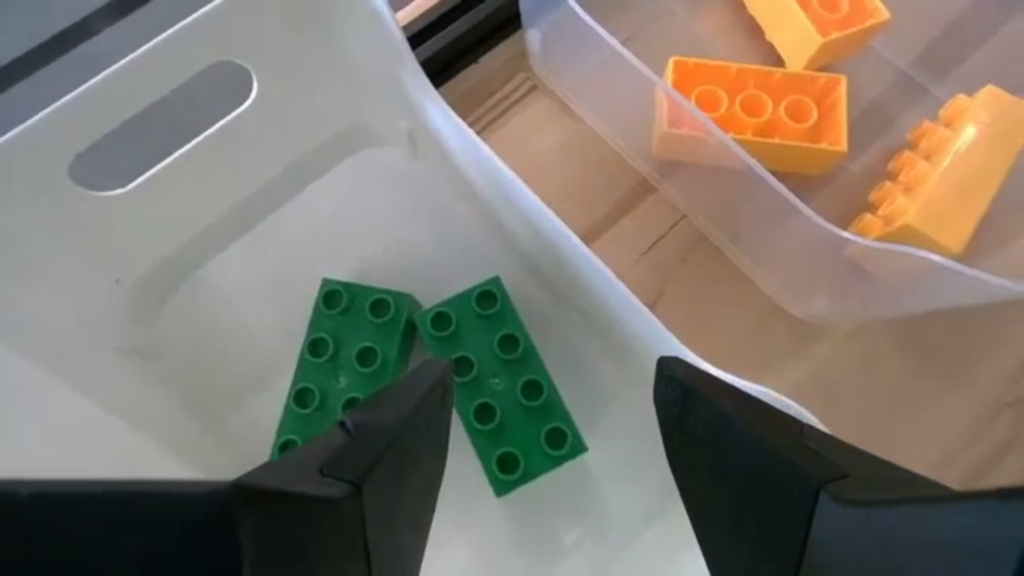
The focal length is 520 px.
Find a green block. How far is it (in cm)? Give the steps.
Position in the image: (509, 407)
Edge pixels: (454, 297), (543, 474)
Apparent size = √((543 - 454)² + (474 - 297)²) = 198 px
Real size ≈ 6.3 cm
Depth = focal length · real size / apparent size = 520 · 6.3 / 198 = 16.5 cm
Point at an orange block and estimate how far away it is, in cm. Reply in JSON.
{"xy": [820, 31], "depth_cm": 19.6}
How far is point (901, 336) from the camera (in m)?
0.19
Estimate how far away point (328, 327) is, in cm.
17.4
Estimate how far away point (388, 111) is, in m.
0.20
